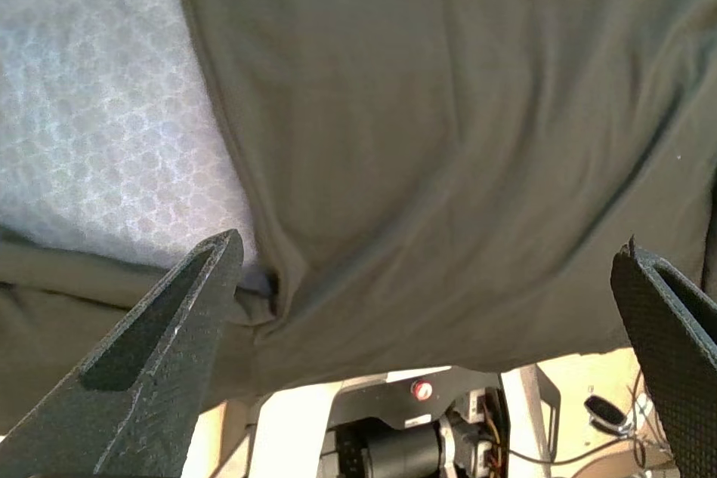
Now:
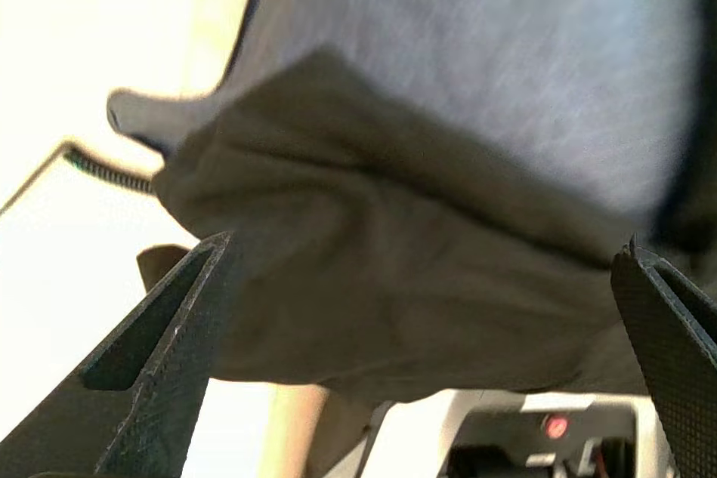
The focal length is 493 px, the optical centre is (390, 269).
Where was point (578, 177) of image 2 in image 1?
[171, 258]
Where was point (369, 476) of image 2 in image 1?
[256, 467]
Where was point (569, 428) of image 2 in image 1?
[436, 389]
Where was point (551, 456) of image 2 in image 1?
[425, 416]
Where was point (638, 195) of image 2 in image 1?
hidden
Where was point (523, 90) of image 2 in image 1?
[105, 208]
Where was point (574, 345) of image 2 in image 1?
[230, 369]
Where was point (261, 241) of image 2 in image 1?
out of view
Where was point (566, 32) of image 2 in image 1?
[122, 164]
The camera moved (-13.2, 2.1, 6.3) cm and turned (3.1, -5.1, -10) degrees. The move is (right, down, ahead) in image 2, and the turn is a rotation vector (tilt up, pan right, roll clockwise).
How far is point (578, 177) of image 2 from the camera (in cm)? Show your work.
Same point in image 1: (171, 258)
Lens distortion: small
Without the rotation = (171, 258) rotated by (-3.1, 5.1, 10) degrees = (225, 252)
Shift in x = 225 - 578 = -353 px
Pixels from centre = 225 - 390 = -165 px
Depth = (focal length * move right - pixels from centre * move ahead) / shift = (493 * (-13.2) - (-165) * 6.3) / (-353) = (-6507.6 - (-1039.5)) / (-353) = -5468.1 / (-353) = 15.5 cm
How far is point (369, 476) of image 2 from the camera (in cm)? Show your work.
Same point in image 1: (256, 467)
Lens distortion: small
Without the rotation = (256, 467) rotated by (-3.1, 5.1, 10) degrees = (265, 471)
Shift in x = 265 - 369 = -104 px
Pixels from centre = 265 - 390 = -125 px
Depth = (focal length * move right - pixels from centre * move ahead) / shift = (493 * (-13.2) - (-125) * 6.3) / (-104) = (-6507.6 - (-787.5)) / (-104) = -5720.1 / (-104) = 55.0 cm
